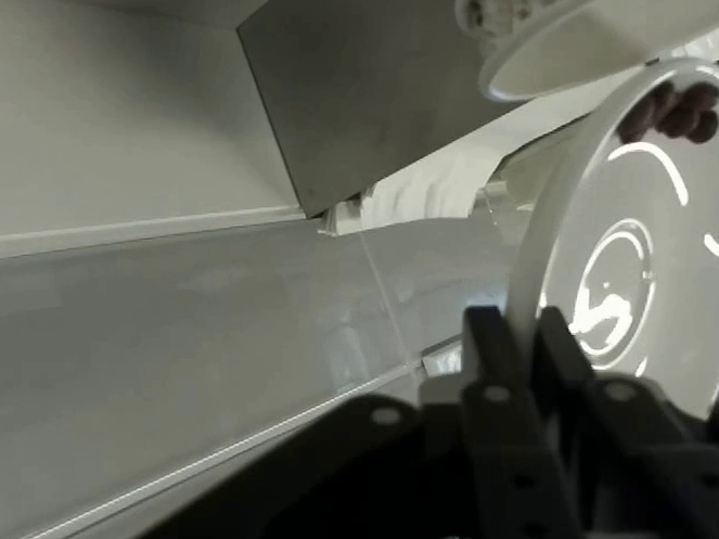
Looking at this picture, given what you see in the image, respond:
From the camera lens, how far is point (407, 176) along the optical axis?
1.333 feet

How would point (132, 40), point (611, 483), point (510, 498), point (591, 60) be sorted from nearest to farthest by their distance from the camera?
point (510, 498)
point (611, 483)
point (591, 60)
point (132, 40)

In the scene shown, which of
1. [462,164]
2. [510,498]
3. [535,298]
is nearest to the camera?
[510,498]

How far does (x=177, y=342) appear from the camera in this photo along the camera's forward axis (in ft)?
1.14

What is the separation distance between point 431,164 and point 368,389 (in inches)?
5.07

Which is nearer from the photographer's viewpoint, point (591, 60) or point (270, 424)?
point (591, 60)

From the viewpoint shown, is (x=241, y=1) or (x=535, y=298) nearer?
(x=535, y=298)

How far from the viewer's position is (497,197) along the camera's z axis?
60.4cm

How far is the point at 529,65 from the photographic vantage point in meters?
0.19

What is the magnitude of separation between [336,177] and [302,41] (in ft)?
0.22

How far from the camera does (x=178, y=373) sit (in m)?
0.34

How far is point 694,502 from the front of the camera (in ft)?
0.30

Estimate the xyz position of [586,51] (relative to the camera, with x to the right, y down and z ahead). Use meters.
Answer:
(0.060, -0.057, 0.207)

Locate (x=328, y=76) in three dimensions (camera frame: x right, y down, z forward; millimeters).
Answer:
(-15, -92, 378)

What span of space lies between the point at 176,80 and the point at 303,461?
302mm

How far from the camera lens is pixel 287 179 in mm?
417

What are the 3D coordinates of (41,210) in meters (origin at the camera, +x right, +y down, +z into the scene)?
(-0.123, -0.023, 0.311)

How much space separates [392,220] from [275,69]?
0.10m

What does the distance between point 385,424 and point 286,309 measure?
0.952 ft

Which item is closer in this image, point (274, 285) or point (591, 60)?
point (591, 60)

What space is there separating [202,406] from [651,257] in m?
0.21

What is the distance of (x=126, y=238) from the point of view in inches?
13.37

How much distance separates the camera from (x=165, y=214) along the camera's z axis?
355 mm
